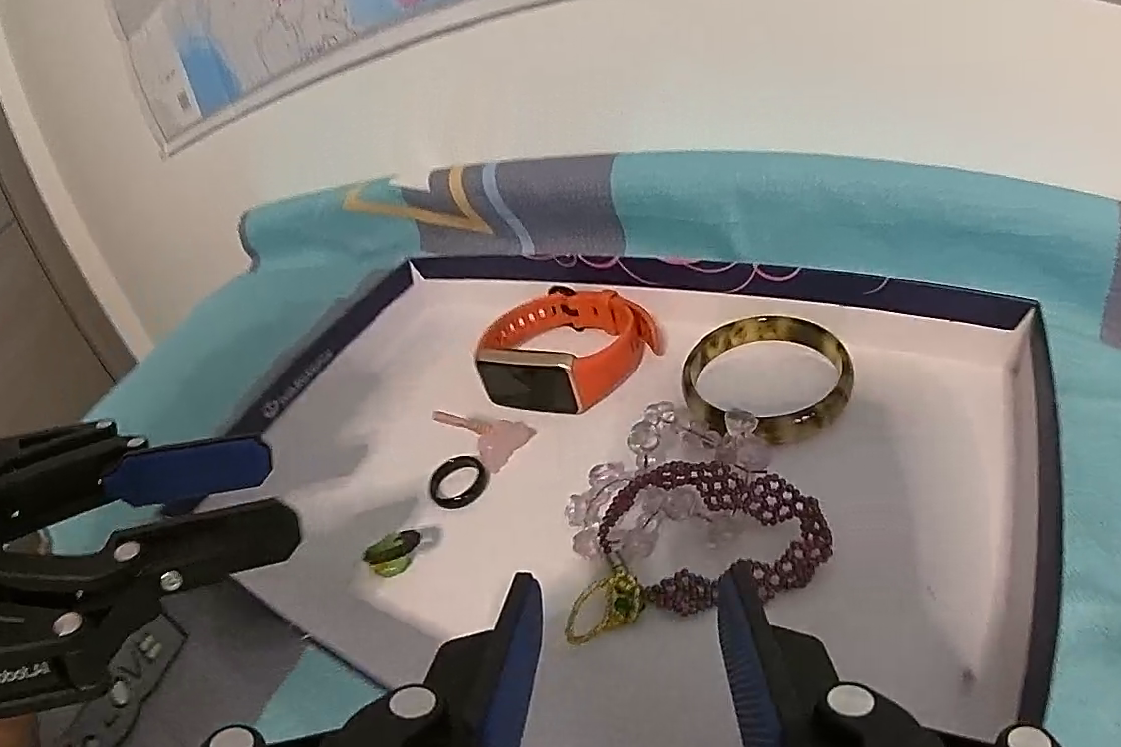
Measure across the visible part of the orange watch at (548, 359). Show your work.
True span ≈ 7.0 cm
Edges: (486, 392), (645, 310)
Span in pixels = √((645 - 486)² + (392 - 310)²) = 179 px
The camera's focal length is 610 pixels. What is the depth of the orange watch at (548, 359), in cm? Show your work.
Depth = focal length · true span / span in pixels = 610 · 7.0 / 179 = 23.9 cm
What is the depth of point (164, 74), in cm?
42.3
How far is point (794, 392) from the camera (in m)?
0.210
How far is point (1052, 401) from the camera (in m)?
0.145
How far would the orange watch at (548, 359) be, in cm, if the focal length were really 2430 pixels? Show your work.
Depth = focal length · true span / span in pixels = 2430 · 7.0 / 179 = 95.0 cm
